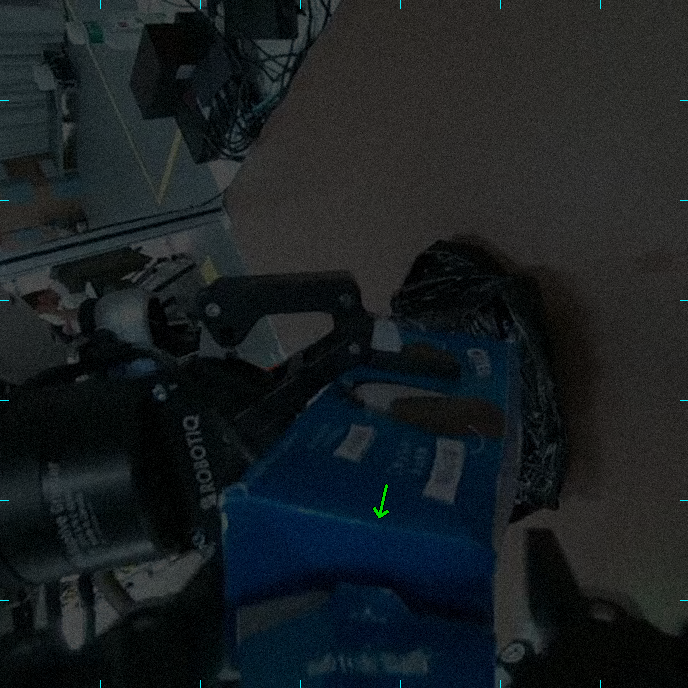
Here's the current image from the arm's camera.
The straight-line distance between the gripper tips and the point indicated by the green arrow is 7 cm.
